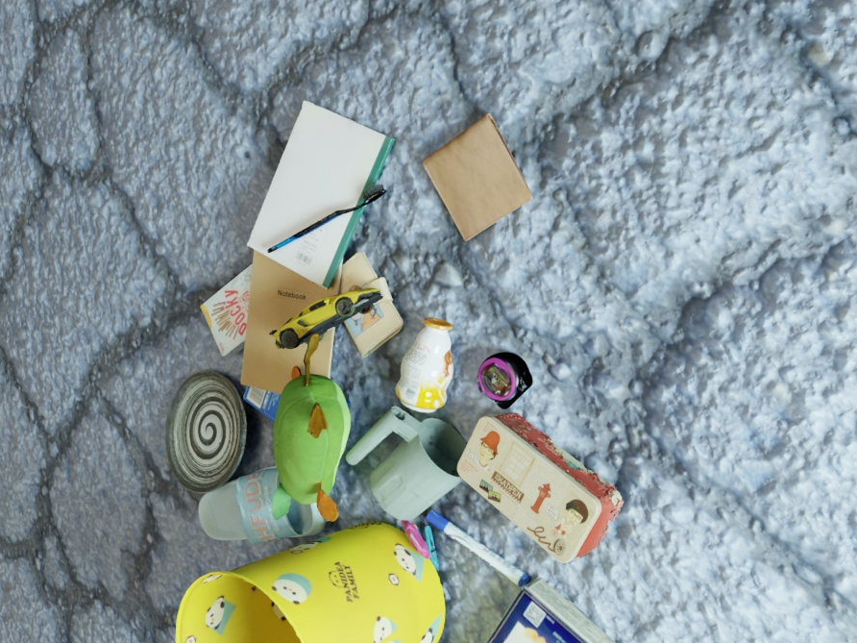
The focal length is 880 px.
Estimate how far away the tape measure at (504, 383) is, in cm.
100.7
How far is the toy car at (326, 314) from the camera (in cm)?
109.7
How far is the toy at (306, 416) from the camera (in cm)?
108.1
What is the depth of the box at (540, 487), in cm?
97.6
